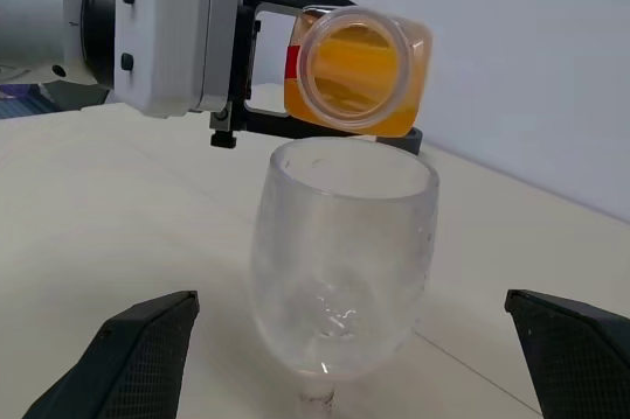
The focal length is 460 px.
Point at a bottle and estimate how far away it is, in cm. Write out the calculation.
Pixel: (333, 69)
Edges: (341, 128), (369, 9)
Size in pixels = sqrt((369 - 341)^2 + (128 - 9)^2) = 122 px
Physical size: about 3.9 cm
Distance = focal length * physical size / size in pixels = 460 * 3.9 / 122 = 14.7 cm
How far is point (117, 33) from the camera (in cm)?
16.7
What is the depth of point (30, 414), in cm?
6.0
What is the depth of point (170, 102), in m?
0.165
